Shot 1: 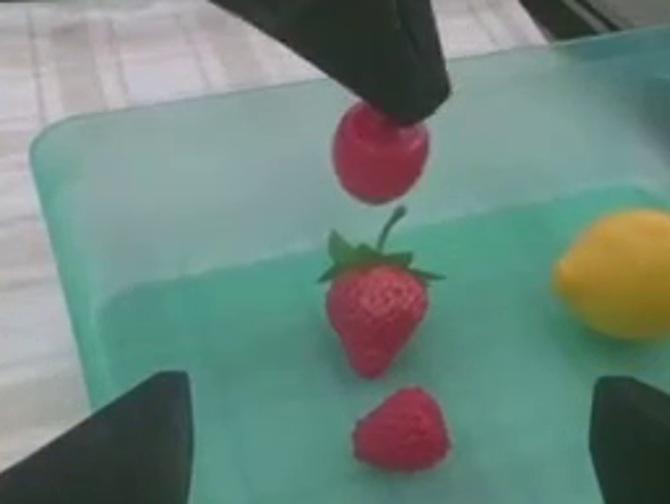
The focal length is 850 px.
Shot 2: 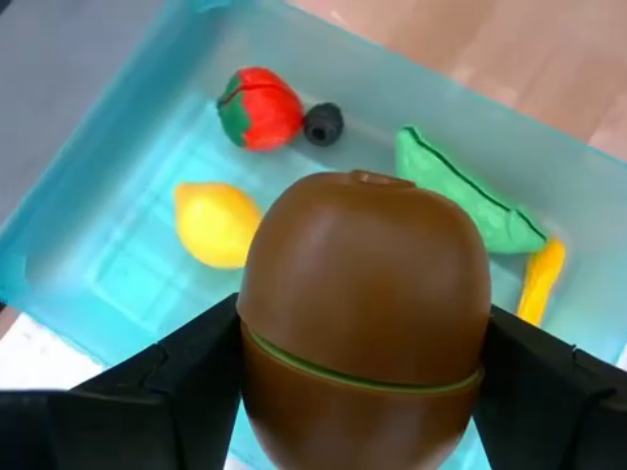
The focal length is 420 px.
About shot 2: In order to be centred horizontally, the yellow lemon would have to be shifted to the right.
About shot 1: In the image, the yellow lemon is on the right.
